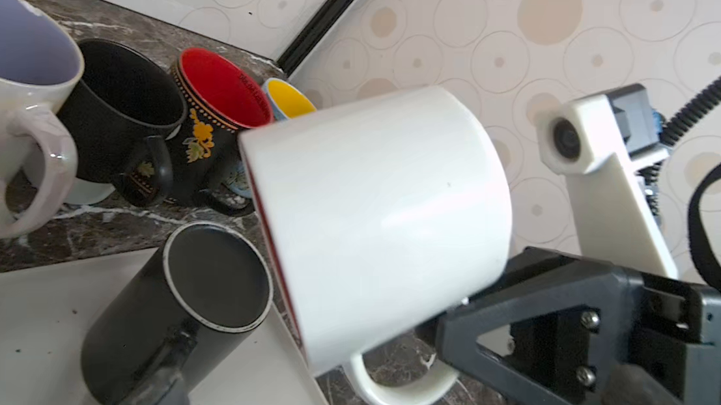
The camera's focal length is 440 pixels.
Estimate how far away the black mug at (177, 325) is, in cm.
26.3
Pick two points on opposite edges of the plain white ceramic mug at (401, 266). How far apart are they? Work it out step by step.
Actual size ≈ 11.4 cm
Edge pixels: (356, 103), (439, 398)
Apparent size = sqrt((439 - 356)^2 + (398 - 103)^2) = 306 px
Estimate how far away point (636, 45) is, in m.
0.686
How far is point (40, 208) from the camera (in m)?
0.261
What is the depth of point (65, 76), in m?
0.288
